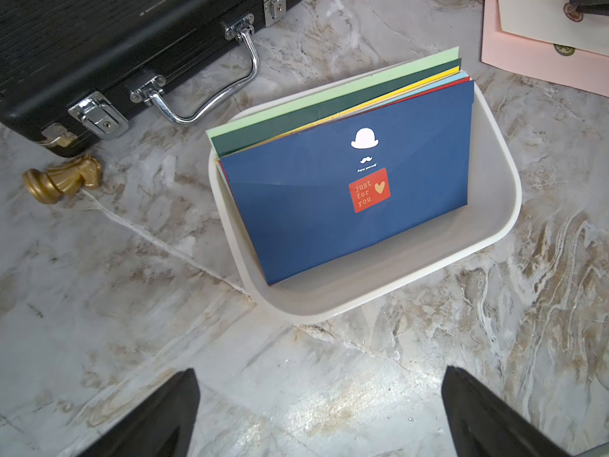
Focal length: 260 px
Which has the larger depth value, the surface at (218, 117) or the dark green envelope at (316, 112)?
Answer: The surface at (218, 117) is farther.
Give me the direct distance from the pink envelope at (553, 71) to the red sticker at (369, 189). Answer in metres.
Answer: It's about 0.315 metres.
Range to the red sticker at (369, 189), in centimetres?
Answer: The camera is 22.2 centimetres from the red sticker at (369, 189).
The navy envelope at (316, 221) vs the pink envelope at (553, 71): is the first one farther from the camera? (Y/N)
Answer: N.
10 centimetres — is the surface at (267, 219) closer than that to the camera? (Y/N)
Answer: N.
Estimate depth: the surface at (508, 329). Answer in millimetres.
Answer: Depth: 251 millimetres.
